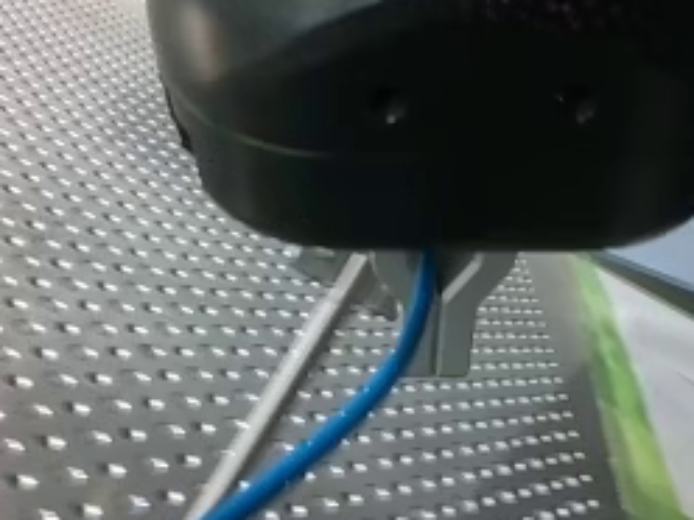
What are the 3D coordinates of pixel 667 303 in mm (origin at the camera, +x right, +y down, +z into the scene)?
(323, 44, 848)

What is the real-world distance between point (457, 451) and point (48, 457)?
18.3 cm

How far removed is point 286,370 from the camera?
0.21m

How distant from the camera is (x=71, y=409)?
27.9 centimetres

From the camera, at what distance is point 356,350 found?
1.350ft

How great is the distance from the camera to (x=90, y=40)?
62.4 centimetres

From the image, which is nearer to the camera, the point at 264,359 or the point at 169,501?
the point at 169,501

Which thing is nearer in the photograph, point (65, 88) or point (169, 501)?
point (169, 501)

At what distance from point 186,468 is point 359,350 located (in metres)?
0.15

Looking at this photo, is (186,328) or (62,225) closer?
(186,328)

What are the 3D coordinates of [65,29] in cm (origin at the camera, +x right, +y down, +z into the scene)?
(-19.8, -16.2, 61.8)

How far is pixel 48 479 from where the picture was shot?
0.801 feet

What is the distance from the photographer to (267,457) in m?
0.30

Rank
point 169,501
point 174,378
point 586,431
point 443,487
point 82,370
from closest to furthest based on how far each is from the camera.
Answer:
point 169,501
point 82,370
point 174,378
point 443,487
point 586,431

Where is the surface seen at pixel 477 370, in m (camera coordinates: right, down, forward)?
(0.071, 0.060, 0.457)

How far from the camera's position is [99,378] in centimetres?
29.8

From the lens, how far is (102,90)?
0.55 meters

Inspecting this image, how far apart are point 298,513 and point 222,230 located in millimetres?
201

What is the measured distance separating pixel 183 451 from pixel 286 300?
144mm

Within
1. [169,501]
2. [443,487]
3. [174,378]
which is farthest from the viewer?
[443,487]

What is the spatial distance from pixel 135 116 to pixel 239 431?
289mm

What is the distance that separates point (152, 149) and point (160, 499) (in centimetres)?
28.6

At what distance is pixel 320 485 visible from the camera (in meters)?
0.30
